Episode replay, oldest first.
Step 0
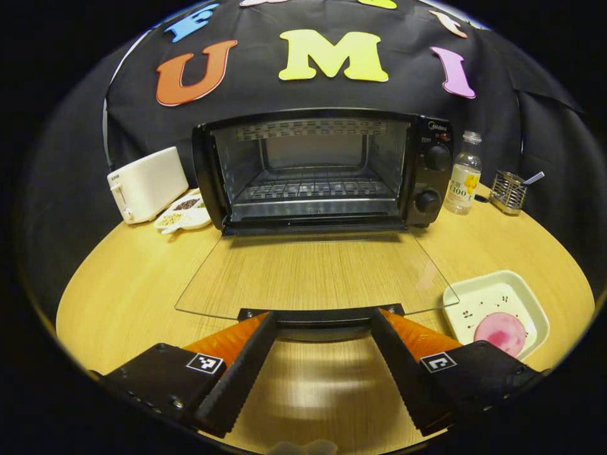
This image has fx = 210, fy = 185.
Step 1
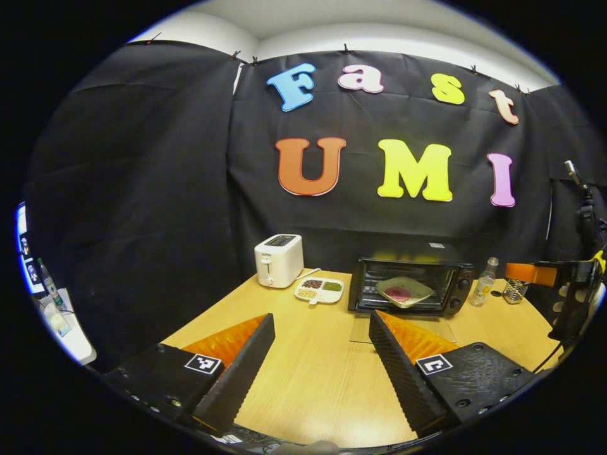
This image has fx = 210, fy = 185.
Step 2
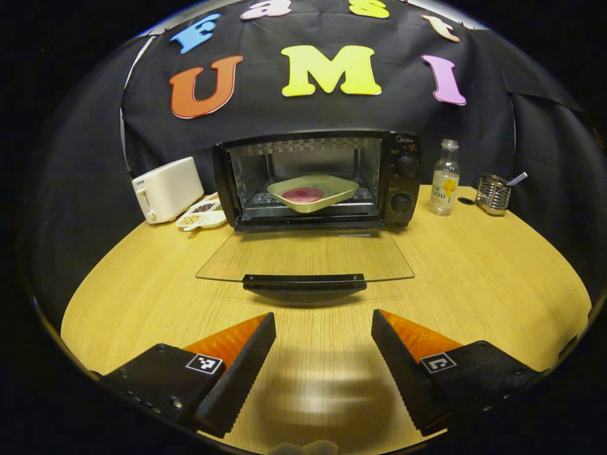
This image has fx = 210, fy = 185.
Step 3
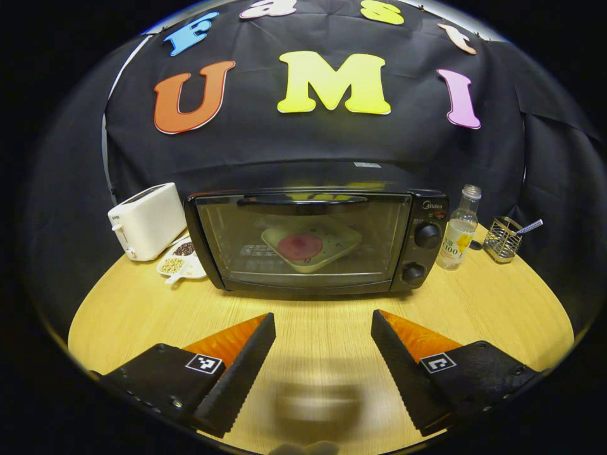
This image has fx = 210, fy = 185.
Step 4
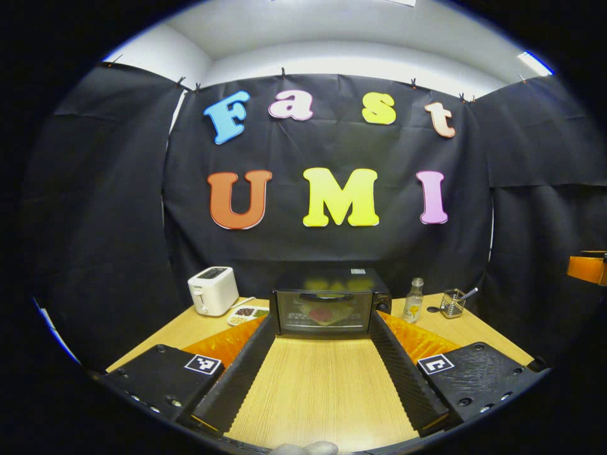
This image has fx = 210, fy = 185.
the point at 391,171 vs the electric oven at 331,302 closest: The electric oven at 331,302
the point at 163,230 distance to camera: 82.0 cm
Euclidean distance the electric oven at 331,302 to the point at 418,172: 80.5 cm
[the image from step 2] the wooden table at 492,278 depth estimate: 19.4 cm
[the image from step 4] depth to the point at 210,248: 89.7 cm
